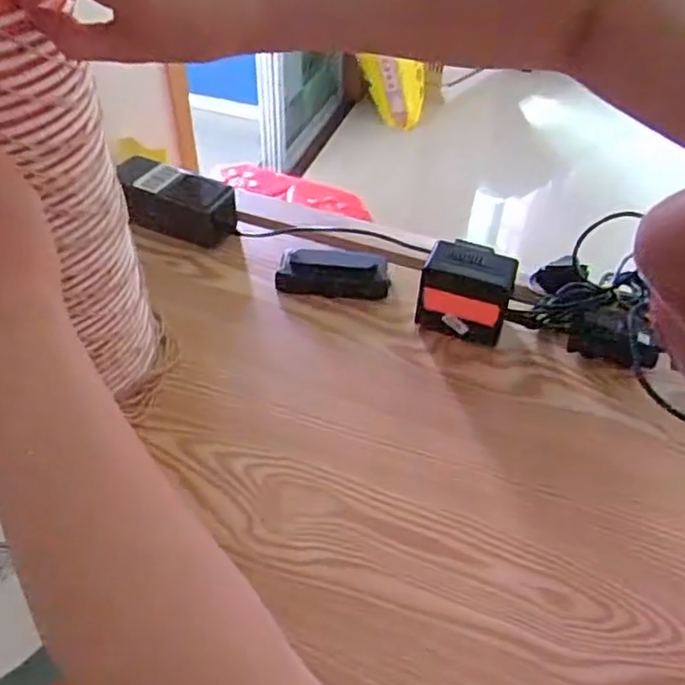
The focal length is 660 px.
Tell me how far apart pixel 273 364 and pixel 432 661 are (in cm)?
27.4

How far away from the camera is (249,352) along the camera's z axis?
0.592 m

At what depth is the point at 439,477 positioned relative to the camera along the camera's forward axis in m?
0.508

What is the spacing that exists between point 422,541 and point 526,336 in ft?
0.800

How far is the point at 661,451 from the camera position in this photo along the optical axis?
529 mm

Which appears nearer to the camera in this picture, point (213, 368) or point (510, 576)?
point (510, 576)

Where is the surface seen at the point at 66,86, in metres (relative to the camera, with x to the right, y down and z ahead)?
(-0.158, -0.147, 0.380)

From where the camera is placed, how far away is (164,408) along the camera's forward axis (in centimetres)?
53.7

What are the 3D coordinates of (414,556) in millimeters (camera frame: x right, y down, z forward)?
(50, 148, 458)

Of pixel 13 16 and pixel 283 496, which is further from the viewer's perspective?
pixel 283 496

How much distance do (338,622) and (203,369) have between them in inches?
9.54

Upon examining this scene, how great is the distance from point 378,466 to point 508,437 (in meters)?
0.111

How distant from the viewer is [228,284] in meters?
0.652

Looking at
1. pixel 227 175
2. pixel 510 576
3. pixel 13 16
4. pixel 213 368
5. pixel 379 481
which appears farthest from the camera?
pixel 227 175

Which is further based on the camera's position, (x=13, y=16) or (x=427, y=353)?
(x=427, y=353)

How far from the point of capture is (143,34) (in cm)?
35.0

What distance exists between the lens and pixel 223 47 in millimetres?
367

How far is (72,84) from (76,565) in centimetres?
27.5

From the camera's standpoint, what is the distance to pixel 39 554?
0.825 ft

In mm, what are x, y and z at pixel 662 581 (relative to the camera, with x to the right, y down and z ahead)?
(219, 163, 453)

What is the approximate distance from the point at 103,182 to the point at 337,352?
249mm

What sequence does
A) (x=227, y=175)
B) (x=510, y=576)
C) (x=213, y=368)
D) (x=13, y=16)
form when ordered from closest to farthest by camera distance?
(x=13, y=16) < (x=510, y=576) < (x=213, y=368) < (x=227, y=175)

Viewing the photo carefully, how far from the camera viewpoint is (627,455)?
527 mm
